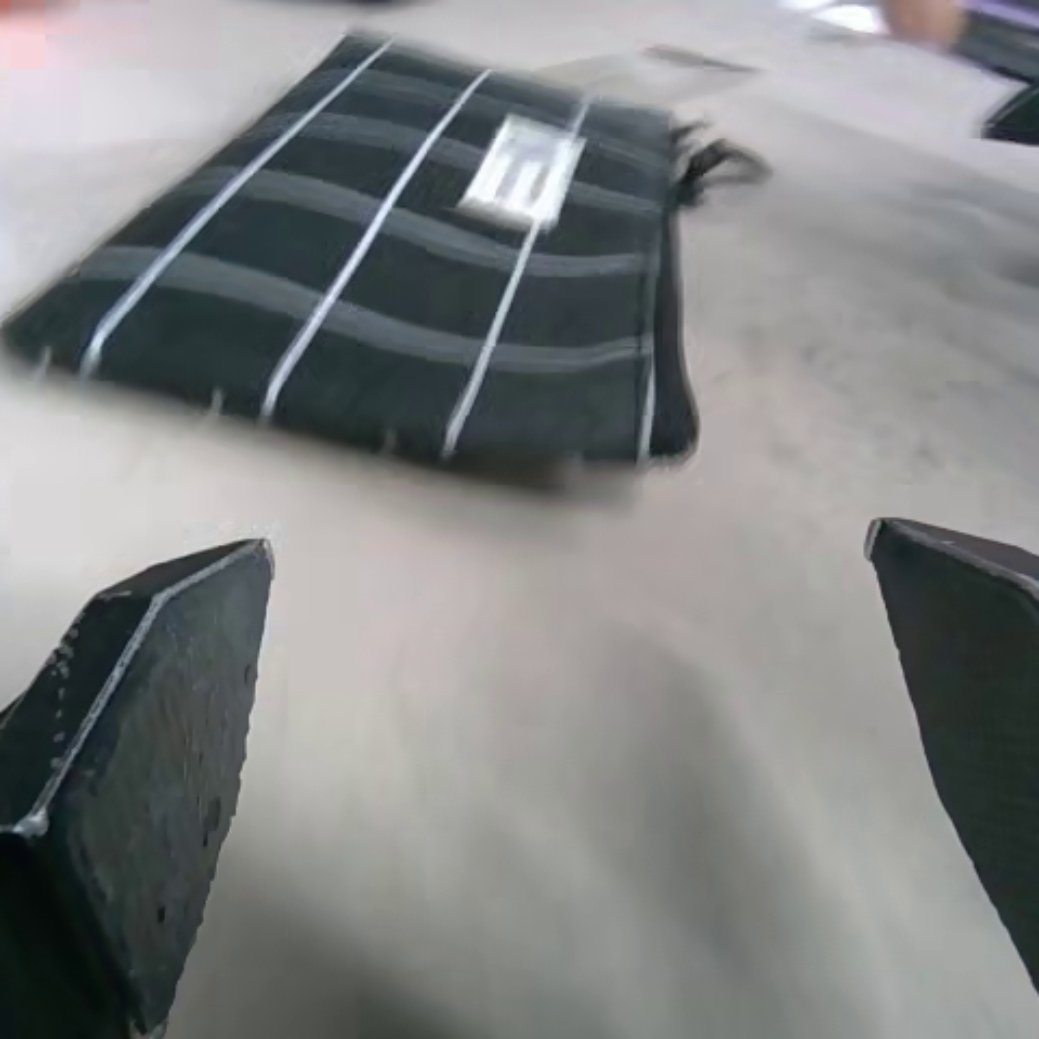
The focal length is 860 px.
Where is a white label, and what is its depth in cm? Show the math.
Position in the image: (522, 182)
Edge pixels: (483, 159), (566, 188)
Apparent size = sqrt((566 - 483)^2 + (188 - 159)^2) = 88 px
Actual size: about 2.5 cm
Distance = focal length * actual size / apparent size = 860 * 2.5 / 88 = 24.4 cm
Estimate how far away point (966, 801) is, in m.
0.081
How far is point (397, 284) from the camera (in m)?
0.185
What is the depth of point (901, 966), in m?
0.104
